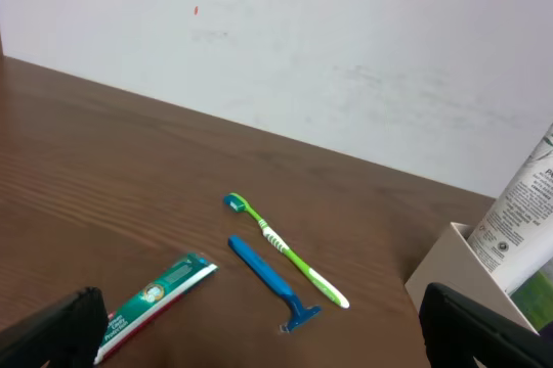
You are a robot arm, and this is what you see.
sideways move to the white Pantene tube seen at [532, 219]:
right 21 cm
the white Pantene tube seen at [532, 219] depth along approach from the gripper tips:
14 cm
the long blue handle seen at [243, 249] left-right relation to gripper:
left
the teal toothpaste tube seen at [193, 269] lateral displacement relative to the gripper:
left 6 cm
